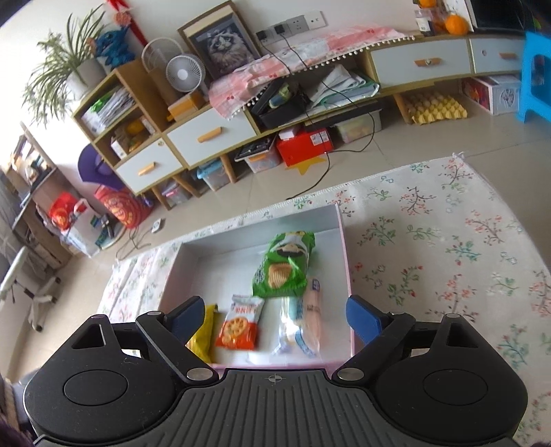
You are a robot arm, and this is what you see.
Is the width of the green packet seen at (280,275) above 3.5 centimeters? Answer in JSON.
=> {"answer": true}
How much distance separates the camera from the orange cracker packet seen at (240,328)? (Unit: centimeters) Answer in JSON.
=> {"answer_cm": 28.6}
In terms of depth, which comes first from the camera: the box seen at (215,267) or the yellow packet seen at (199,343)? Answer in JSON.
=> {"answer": "yellow packet"}
